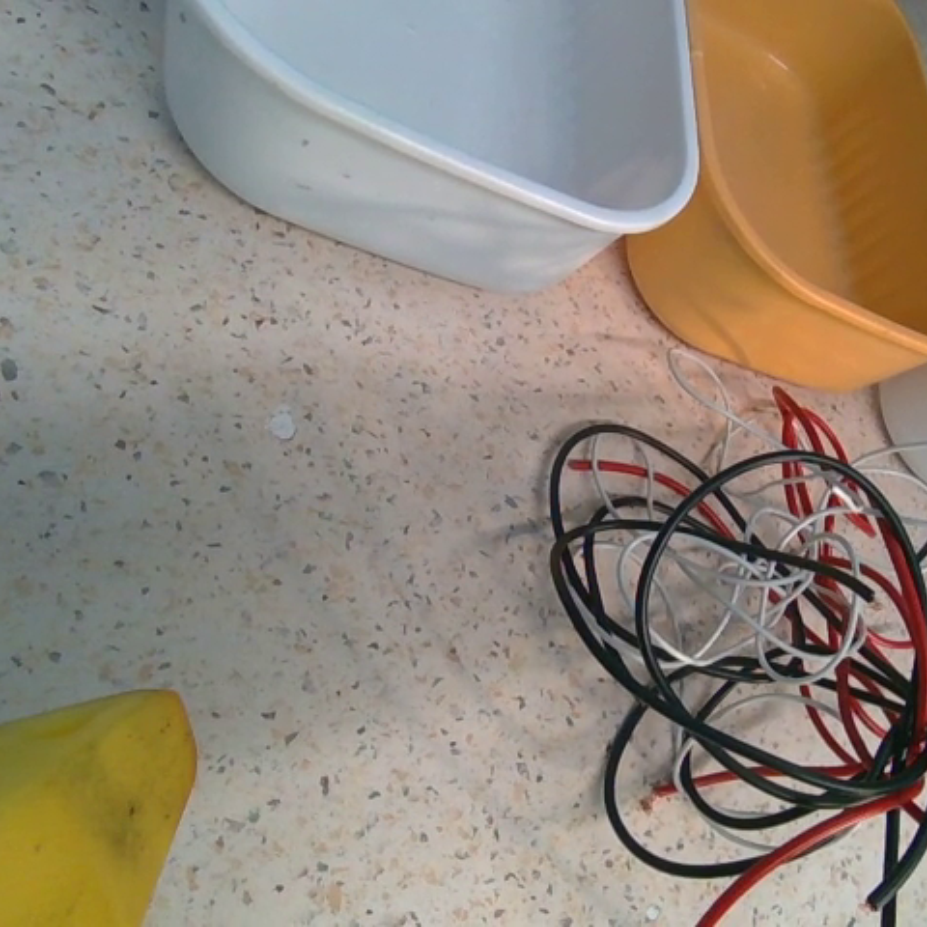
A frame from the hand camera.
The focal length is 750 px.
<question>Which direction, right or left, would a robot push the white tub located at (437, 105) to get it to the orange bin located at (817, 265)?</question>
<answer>right</answer>
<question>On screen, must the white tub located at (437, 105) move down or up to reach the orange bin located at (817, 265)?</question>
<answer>down</answer>
